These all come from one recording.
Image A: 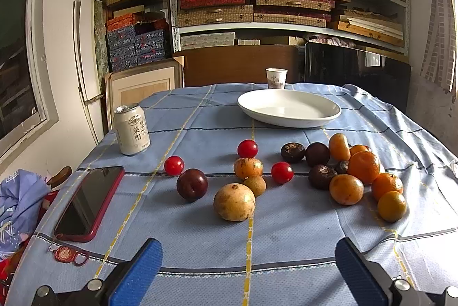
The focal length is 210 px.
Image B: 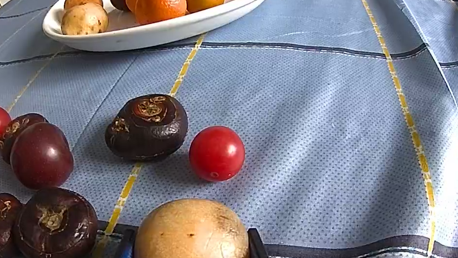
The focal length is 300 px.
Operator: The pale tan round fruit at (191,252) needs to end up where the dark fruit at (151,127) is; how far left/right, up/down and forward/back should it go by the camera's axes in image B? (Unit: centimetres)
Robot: 2.1 cm left, 4.8 cm up, 5.7 cm forward
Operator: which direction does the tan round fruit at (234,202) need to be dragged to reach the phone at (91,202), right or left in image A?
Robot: Left
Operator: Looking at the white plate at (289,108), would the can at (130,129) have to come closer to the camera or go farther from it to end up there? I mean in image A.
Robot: Farther
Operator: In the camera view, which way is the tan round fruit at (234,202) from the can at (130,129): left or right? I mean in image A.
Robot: Right
